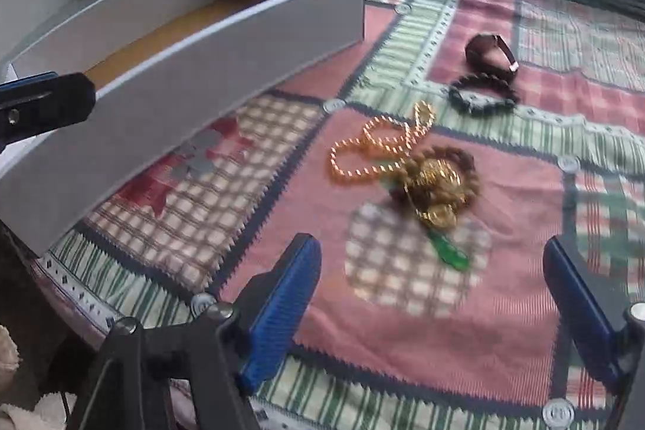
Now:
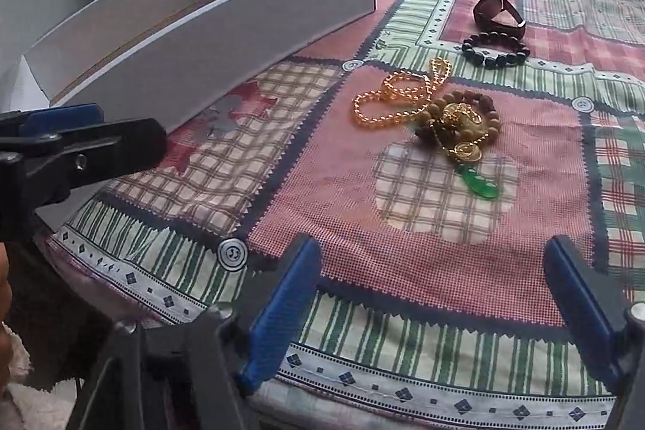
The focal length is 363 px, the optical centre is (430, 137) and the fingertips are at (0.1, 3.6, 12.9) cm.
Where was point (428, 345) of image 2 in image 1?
[386, 412]
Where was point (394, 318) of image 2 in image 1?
[355, 386]
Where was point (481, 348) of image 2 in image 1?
[436, 420]
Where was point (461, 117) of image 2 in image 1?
[438, 177]
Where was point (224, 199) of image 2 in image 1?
[197, 252]
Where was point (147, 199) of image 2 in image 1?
[125, 239]
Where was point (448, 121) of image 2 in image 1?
[424, 182]
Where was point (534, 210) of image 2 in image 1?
[503, 284]
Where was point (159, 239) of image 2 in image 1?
[136, 285]
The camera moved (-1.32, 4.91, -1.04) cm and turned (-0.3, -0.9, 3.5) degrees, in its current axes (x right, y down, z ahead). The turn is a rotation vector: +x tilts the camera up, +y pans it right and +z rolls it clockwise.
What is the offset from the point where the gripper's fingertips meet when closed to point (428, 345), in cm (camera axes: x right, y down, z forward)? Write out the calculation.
Match in image 1: (386, 412)
Lens distortion: too large to triangulate
Estimated depth ≈ 18.6 cm
Right of the camera ≈ -0.1 cm
Down from the camera ≈ 12.0 cm
From the fingertips = (right, down, depth) − fingertips = (-0.1, 12.0, 18.6) − (0.1, 3.6, 12.9) = (-0.2, 8.4, 5.7) cm
Between the fingers? no
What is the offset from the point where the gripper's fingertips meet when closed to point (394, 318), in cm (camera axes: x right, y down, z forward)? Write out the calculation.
Match in image 1: (355, 386)
Lens distortion: too large to triangulate
Estimated depth ≈ 19.5 cm
Right of the camera ≈ -2.1 cm
Down from the camera ≈ 10.7 cm
From the fingertips = (right, down, depth) − fingertips = (-2.1, 10.7, 19.5) − (0.1, 3.6, 12.9) = (-2.2, 7.1, 6.6) cm
Between the fingers? no
